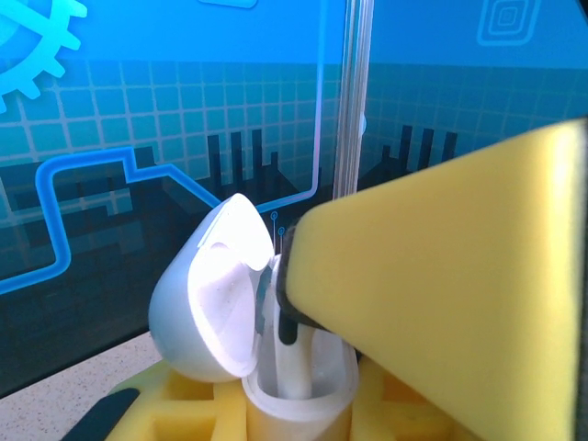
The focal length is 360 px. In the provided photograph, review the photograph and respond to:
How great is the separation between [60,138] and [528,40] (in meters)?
0.637

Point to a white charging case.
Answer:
[299, 411]

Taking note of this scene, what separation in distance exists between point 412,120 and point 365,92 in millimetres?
117

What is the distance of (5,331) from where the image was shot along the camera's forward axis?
1.447 ft

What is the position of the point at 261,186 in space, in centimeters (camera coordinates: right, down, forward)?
(-6.0, -6.2, 65.9)

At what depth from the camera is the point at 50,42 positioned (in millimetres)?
390

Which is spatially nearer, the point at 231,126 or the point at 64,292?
the point at 64,292

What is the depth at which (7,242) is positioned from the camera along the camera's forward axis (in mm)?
416

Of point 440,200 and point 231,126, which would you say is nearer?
point 440,200

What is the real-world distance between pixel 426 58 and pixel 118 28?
0.478 metres

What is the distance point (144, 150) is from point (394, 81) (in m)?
0.458

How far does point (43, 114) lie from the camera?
404 millimetres

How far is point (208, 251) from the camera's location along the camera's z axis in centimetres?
6.3

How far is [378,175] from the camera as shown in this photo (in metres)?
0.744

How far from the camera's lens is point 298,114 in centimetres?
66.5

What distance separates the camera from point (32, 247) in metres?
0.435

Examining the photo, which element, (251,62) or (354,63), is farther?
(354,63)

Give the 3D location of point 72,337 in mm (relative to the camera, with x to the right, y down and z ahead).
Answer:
(-314, 166, 500)
